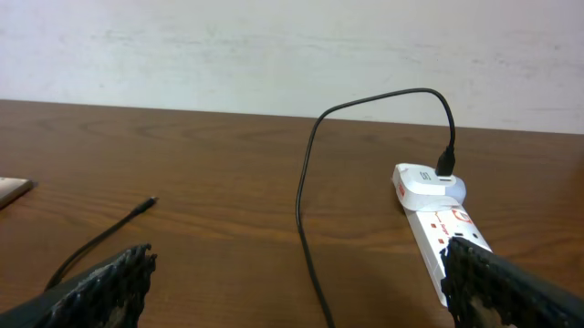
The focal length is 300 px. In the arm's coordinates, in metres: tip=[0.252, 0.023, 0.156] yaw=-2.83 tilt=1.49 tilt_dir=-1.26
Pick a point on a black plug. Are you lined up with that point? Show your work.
Black plug: pixel (444, 167)
Where the gripper would land if it went straight down: below the image
Gap right in the image ≈ 0.184 m
Gap up in the image ≈ 0.236 m
Image right, in the arm's axes = (cos(yaw), sin(yaw)) = (cos(-2.83), sin(-2.83)) = (-0.952, -0.307)
Image up, in the arm's axes = (-sin(yaw), cos(yaw)) = (0.307, -0.952)
Move = gap right × image right + gap up × image up = 0.184 × (-0.952, -0.307) + 0.236 × (0.307, -0.952) = (-0.103, -0.281) m
New position = tip + move = (0.252, 0.023) + (-0.103, -0.281) = (0.149, -0.258) m
Length of the move = √((-0.103)² + (-0.281)²) = 0.299 m
Lined up (within 0.02 m)? 0.299 ≥ 0.02, so no
